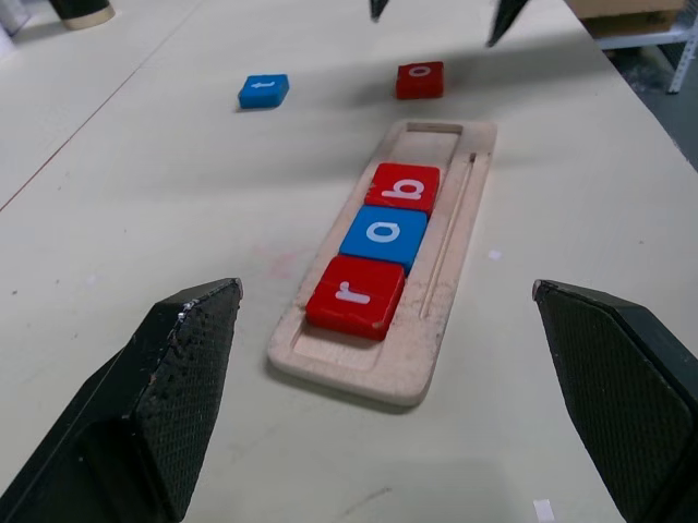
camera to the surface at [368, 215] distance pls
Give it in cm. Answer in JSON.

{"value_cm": 20.4}

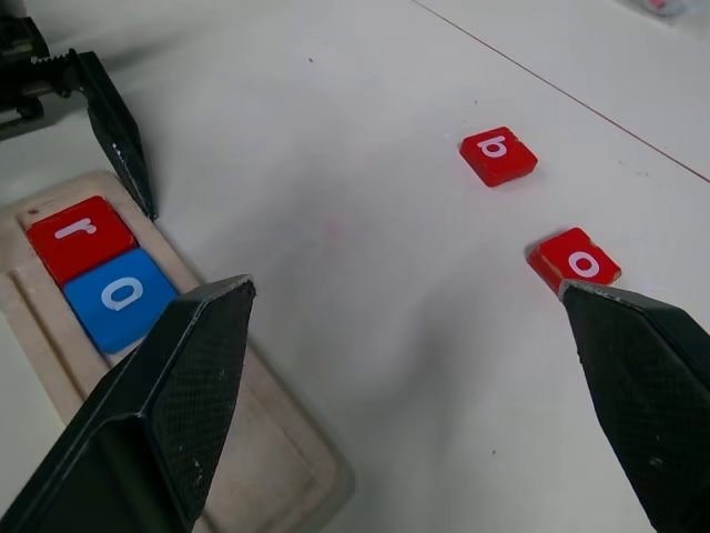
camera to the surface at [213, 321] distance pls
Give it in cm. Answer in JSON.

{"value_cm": 7.8}

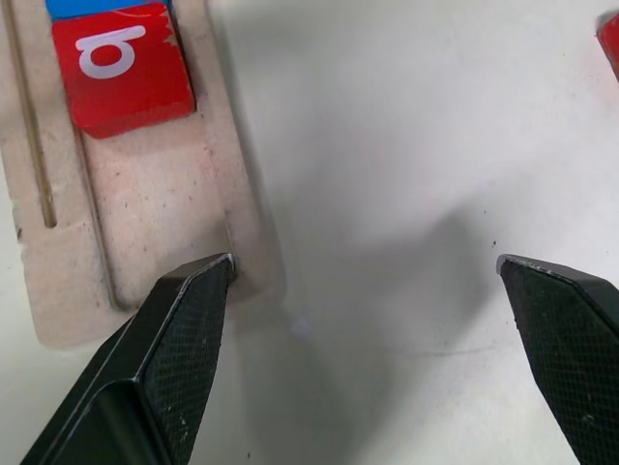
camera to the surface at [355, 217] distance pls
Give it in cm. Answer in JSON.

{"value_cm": 12.5}

